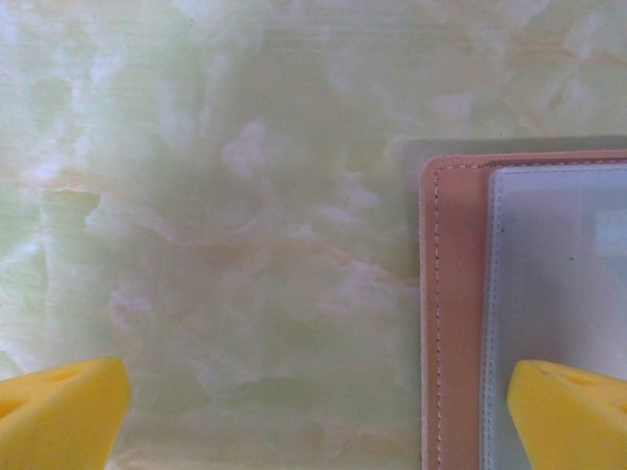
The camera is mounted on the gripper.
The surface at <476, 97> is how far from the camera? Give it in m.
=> 0.100
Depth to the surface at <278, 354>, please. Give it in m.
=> 0.102
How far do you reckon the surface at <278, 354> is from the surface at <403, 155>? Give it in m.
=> 0.062
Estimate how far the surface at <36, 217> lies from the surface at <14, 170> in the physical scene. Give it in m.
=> 0.014
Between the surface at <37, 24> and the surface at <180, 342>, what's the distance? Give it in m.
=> 0.093
